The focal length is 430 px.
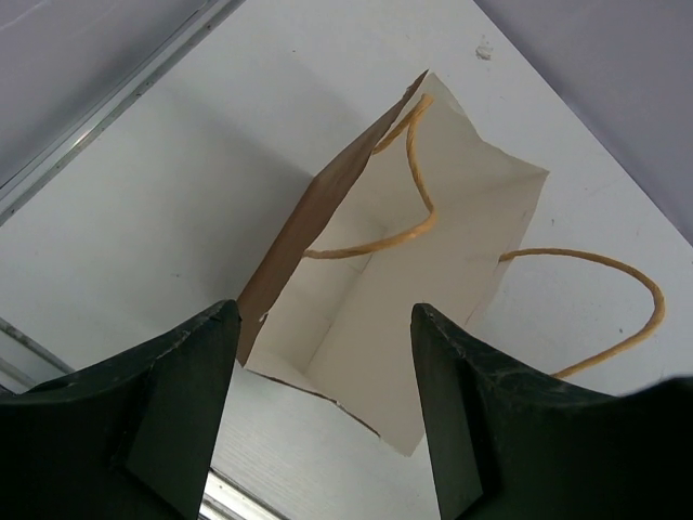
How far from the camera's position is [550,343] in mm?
610

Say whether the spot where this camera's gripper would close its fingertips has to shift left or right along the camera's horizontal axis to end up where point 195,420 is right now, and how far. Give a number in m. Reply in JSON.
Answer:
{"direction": "left", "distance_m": 0.031}

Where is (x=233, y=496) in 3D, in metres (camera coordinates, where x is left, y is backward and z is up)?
(0.116, -0.464, -0.256)

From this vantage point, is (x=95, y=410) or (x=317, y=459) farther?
(x=317, y=459)

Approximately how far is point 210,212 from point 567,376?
1.780 feet

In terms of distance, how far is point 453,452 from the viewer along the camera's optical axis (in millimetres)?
94

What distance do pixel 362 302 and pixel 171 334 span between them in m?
0.361

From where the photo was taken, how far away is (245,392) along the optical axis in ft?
1.560

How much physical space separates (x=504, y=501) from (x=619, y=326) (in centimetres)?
71.2

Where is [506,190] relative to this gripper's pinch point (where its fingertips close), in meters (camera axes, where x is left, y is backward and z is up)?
(-0.133, -0.171, 0.073)

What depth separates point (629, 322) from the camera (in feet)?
2.163

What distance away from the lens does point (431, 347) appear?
117mm

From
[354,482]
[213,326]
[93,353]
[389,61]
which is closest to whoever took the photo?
[213,326]

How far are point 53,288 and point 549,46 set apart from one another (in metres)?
0.705

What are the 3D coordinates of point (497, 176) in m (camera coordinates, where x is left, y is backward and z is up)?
(-0.116, -0.309, 0.064)

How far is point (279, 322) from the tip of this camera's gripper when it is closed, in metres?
0.351

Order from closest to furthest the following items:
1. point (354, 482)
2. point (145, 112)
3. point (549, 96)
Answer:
point (145, 112) < point (354, 482) < point (549, 96)

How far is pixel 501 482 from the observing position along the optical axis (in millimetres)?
69

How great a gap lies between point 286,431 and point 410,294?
0.238 metres

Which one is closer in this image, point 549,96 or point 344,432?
point 344,432

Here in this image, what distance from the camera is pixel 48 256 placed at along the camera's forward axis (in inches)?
16.85

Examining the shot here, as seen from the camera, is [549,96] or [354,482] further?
[549,96]

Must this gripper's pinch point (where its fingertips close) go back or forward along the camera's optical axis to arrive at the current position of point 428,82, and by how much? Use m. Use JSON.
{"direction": "forward", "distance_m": 0.097}

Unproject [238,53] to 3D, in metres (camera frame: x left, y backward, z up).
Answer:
(0.119, -0.506, 0.252)

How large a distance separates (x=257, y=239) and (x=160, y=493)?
41.6cm

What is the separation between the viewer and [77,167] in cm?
44.4

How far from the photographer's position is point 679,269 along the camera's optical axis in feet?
2.305
